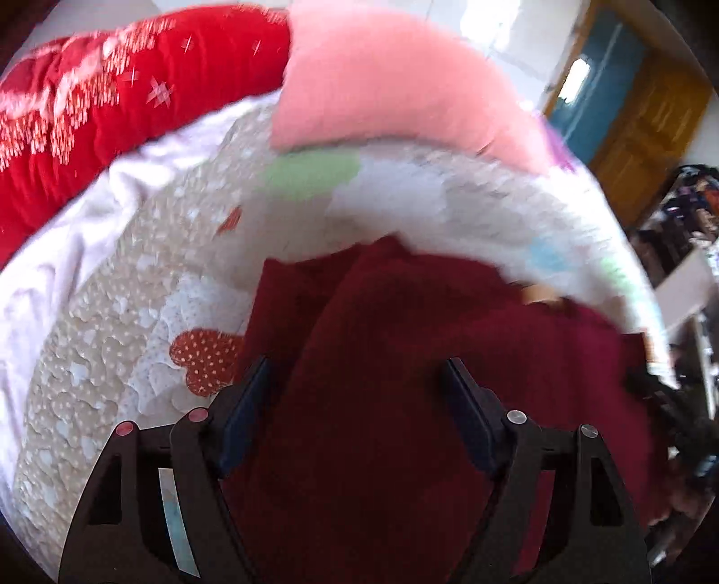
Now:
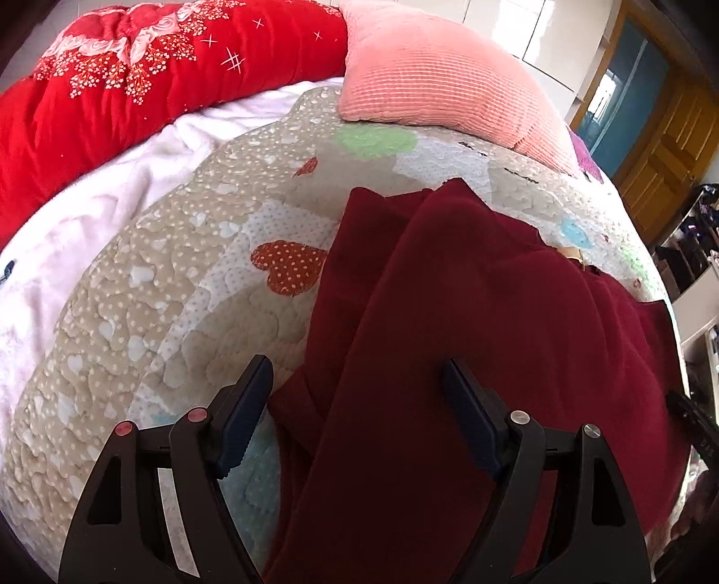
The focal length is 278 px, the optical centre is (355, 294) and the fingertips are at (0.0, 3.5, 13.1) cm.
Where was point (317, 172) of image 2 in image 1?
[240, 228]
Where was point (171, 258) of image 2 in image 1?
[101, 354]
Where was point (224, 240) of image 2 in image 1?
[145, 330]
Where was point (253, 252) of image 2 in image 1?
[171, 344]
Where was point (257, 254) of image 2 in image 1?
[175, 348]
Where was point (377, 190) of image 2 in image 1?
[297, 251]
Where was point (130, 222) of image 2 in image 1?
[65, 308]
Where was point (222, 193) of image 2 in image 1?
[142, 269]
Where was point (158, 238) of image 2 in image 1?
[89, 329]
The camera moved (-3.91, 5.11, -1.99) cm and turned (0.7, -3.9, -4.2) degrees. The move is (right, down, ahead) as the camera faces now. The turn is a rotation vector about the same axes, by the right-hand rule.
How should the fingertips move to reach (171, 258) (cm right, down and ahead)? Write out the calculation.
Same point in image 1: (101, 354)
Lens distortion: too large to triangulate
Depth by eye ≈ 14.9 cm
Right of the camera ≈ -11.8 cm
Down from the camera ≈ -2.3 cm
From the fingertips = (right, down, depth) - fingertips = (-11.8, -2.3, 14.9) - (0.0, 3.5, 13.1) = (-11.8, -5.8, 1.8) cm
If I closed now, would that point be between the fingertips? no
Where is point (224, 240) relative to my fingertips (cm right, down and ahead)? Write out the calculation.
Same point in image 1: (145, 330)
Lens distortion: too large to triangulate
Depth by eye ≈ 16.7 cm
Right of the camera ≈ -8.6 cm
Down from the camera ≈ -3.6 cm
From the fingertips = (right, down, depth) - fingertips = (-8.6, -3.6, 16.7) - (0.0, 3.5, 13.1) = (-8.6, -7.1, 3.6) cm
If I closed now, would that point be between the fingertips? no
